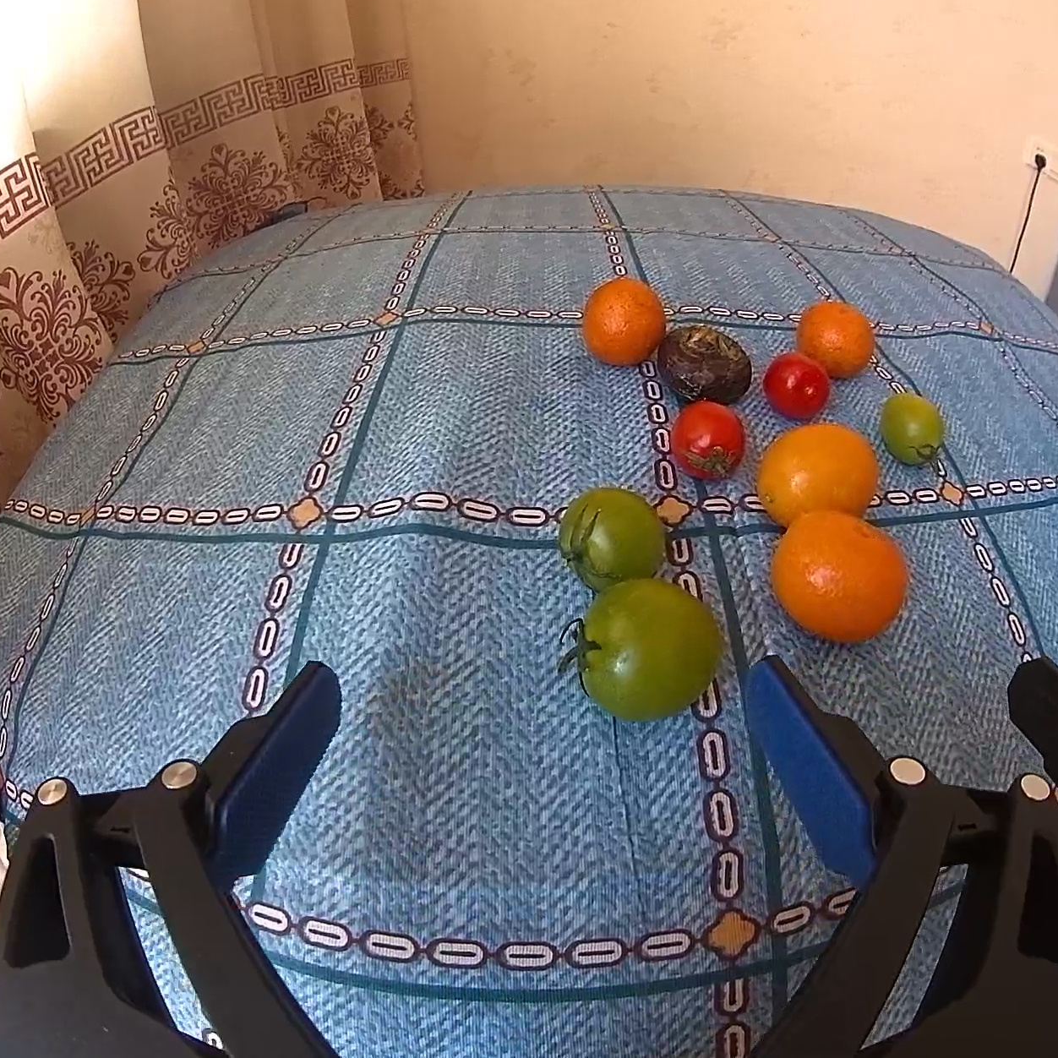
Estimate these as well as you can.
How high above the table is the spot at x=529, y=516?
0 mm
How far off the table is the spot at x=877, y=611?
19 mm
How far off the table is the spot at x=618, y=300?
29 mm
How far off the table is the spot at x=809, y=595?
18 mm
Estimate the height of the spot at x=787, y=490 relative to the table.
17 mm
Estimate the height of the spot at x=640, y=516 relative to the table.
20 mm
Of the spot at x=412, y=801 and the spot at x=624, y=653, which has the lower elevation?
the spot at x=412, y=801
